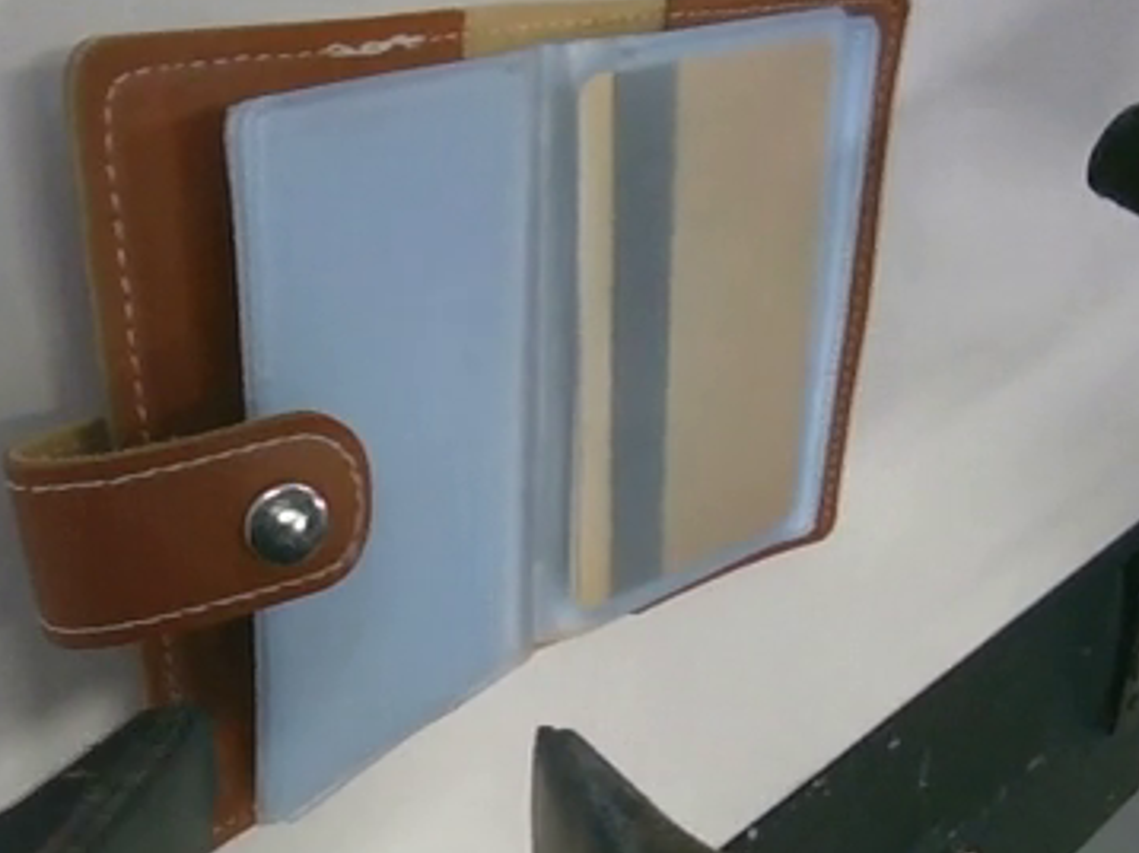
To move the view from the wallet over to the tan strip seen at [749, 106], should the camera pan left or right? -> right
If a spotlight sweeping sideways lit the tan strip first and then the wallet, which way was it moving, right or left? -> left
